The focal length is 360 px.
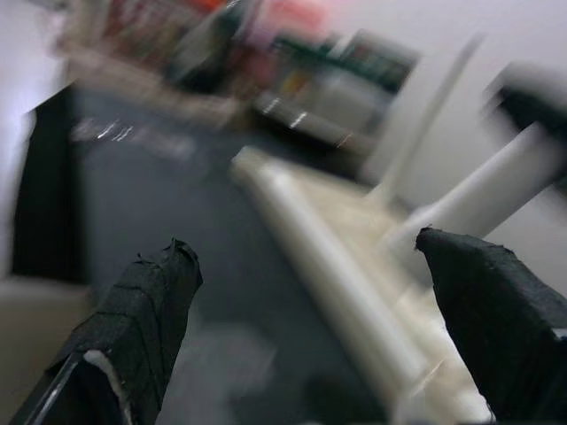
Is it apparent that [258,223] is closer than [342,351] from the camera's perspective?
No

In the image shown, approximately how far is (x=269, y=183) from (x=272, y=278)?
0.725 feet

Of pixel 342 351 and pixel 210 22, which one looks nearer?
pixel 342 351

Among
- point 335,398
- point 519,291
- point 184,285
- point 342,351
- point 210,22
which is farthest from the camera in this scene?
point 210,22

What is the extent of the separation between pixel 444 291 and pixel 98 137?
1.833 ft

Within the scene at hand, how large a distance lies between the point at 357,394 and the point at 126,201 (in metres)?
0.323

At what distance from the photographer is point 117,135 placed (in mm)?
568

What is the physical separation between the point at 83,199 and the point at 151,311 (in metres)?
0.390

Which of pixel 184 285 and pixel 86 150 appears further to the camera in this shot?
pixel 86 150

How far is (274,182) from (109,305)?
0.526 metres

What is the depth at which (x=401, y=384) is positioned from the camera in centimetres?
32.6

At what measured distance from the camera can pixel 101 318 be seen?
0.217 ft

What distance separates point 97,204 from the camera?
1.289ft

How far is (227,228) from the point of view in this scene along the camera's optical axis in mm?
467

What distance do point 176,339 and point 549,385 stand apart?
0.075m

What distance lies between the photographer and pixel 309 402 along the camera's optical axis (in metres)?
0.286

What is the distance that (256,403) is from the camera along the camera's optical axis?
0.863ft

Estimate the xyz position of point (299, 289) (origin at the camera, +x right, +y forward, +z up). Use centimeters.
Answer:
(1.7, 41.8, -8.8)

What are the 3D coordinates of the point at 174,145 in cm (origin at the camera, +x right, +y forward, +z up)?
(-19.4, 63.2, 12.1)

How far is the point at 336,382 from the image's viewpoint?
0.318m

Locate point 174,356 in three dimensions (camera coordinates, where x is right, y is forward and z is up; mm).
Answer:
(-26, 84, -33)

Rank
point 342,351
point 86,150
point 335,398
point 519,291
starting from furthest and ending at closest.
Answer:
point 86,150 → point 342,351 → point 335,398 → point 519,291

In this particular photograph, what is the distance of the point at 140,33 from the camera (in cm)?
101.5
